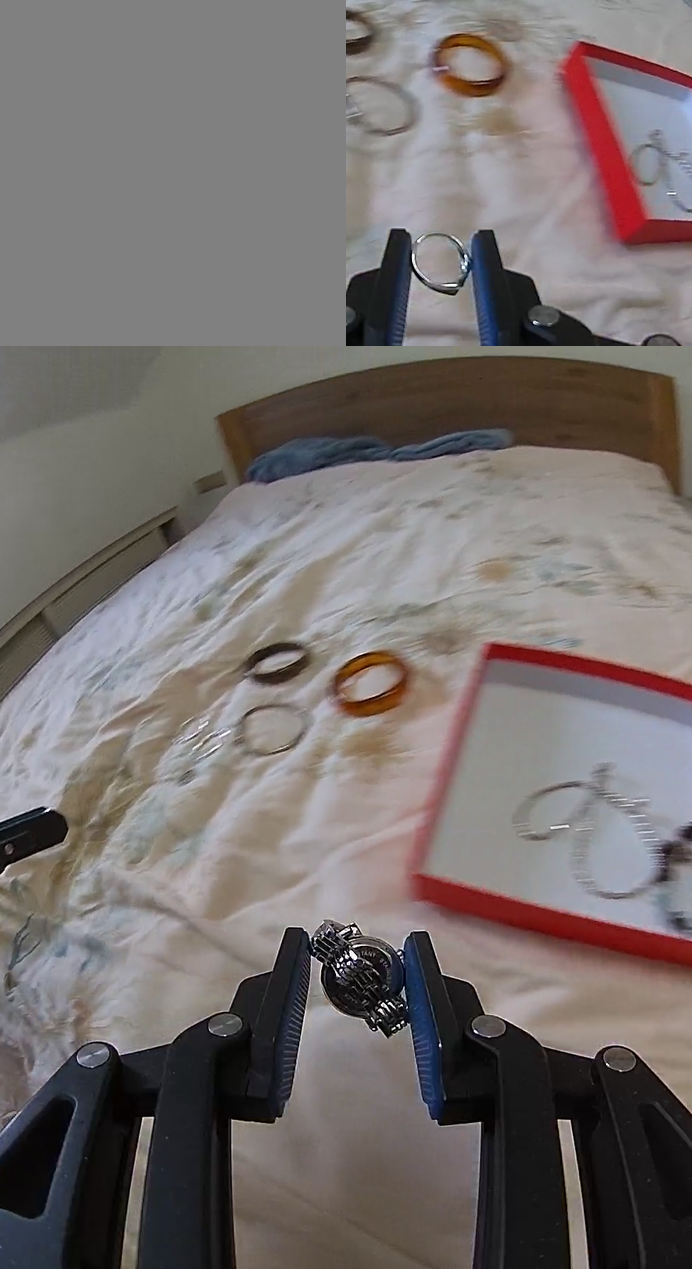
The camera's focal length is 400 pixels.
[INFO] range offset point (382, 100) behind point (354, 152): 4.3 centimetres
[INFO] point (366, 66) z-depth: 33.0 centimetres
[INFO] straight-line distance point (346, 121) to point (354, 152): 3.1 centimetres
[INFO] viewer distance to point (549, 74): 40.6 centimetres
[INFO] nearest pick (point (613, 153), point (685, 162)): point (613, 153)
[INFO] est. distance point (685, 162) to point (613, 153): 14.0 centimetres
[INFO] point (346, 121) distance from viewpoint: 28.3 centimetres
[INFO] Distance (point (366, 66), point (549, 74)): 18.6 centimetres
